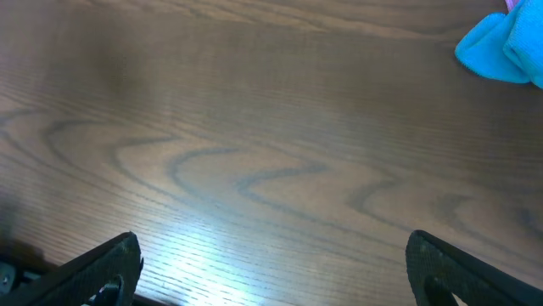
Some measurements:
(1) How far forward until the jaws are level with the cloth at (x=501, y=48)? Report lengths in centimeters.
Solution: 24.8
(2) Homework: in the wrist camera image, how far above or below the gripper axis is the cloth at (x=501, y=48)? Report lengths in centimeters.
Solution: 5.0 up
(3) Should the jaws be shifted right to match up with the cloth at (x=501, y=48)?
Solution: yes
